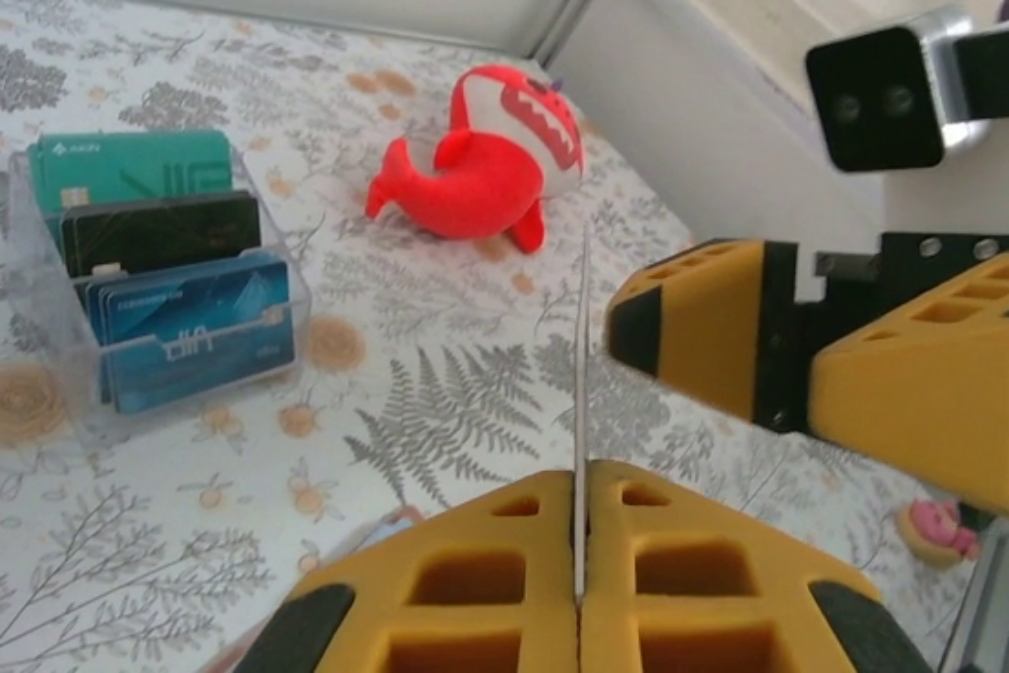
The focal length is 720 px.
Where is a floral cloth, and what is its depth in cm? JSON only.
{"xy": [141, 553], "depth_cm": 28.3}
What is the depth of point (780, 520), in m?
0.514
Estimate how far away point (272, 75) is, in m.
0.570
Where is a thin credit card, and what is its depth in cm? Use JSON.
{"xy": [218, 321], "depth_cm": 33.8}
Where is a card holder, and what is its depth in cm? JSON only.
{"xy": [181, 358], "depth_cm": 32.4}
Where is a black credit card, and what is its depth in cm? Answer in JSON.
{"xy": [181, 230], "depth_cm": 34.0}
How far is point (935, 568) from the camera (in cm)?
57.9
